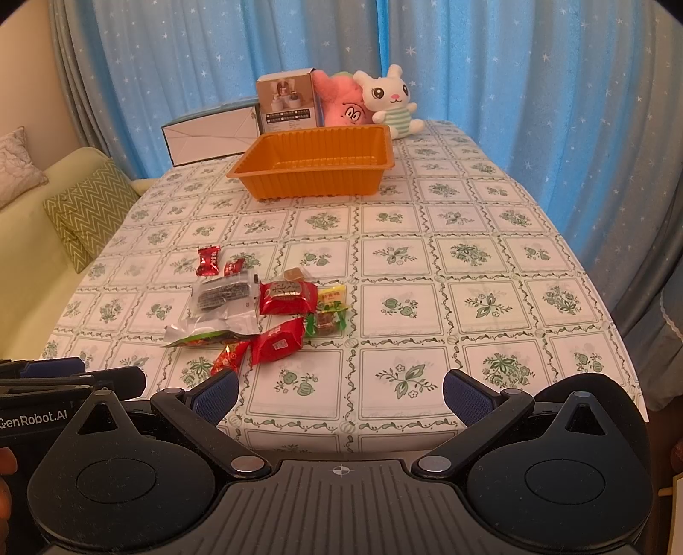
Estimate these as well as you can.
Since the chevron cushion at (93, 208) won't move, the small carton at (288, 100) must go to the left in the image to meet it.
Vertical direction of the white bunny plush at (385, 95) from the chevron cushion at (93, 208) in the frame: up
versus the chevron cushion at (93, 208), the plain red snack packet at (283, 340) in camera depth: closer
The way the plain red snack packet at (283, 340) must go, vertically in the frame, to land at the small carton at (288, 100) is up.
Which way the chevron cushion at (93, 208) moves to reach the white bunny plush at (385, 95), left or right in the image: right.
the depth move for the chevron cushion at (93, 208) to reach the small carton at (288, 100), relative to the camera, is closer
